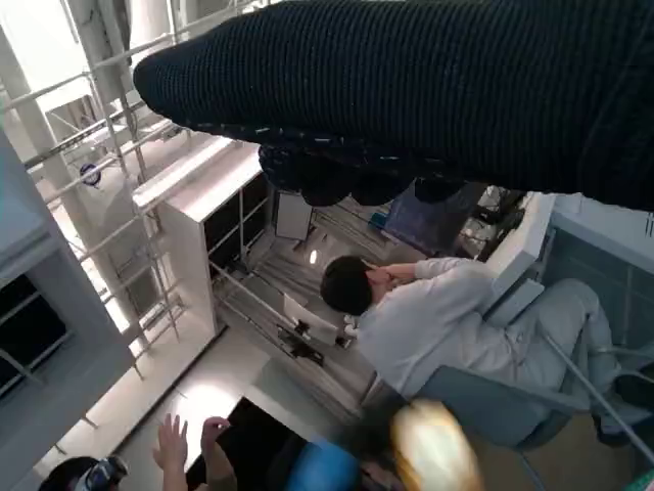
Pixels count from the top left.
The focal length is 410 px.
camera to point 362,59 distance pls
I'd say 6.2 cm.
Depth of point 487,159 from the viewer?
6.2 cm, roughly.
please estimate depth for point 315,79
Its depth is about 6.6 cm.
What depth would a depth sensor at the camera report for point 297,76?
6.7 cm from the camera.
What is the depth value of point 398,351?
I'd say 111.7 cm.
